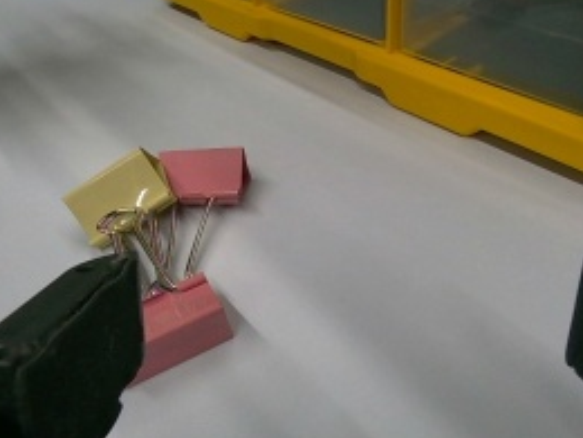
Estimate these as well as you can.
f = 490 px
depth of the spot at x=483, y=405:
15 cm
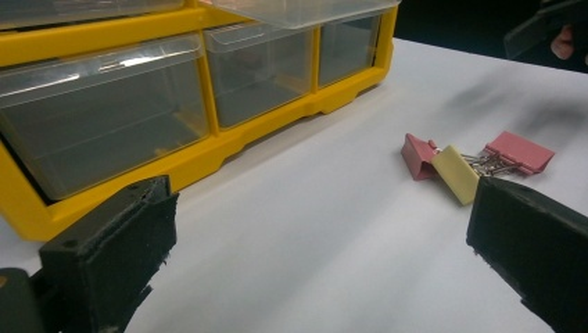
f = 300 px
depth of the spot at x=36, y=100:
16 cm
